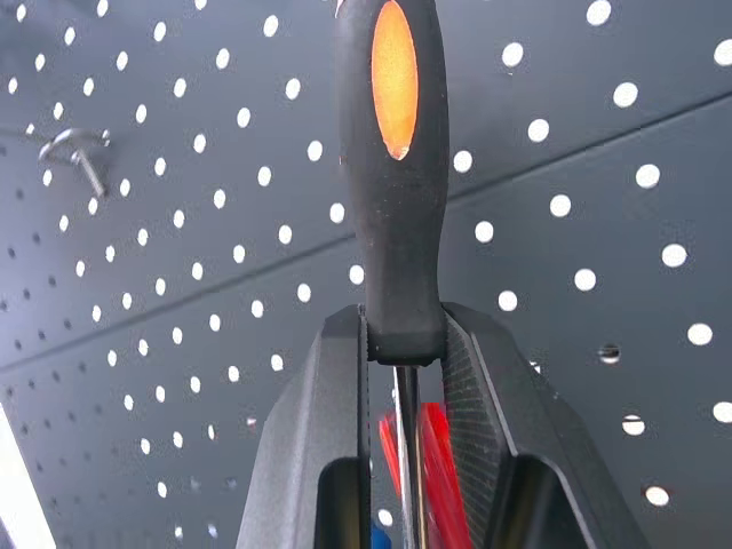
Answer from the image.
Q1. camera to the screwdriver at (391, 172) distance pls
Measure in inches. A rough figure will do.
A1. 3 inches

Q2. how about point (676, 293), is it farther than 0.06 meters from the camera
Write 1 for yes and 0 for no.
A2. 1

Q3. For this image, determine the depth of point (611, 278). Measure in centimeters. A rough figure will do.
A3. 14 centimeters

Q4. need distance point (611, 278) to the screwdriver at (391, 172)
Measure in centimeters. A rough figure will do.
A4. 9 centimeters

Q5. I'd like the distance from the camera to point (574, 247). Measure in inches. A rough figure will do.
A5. 6 inches

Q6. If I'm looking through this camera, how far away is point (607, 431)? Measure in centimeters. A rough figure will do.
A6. 15 centimeters

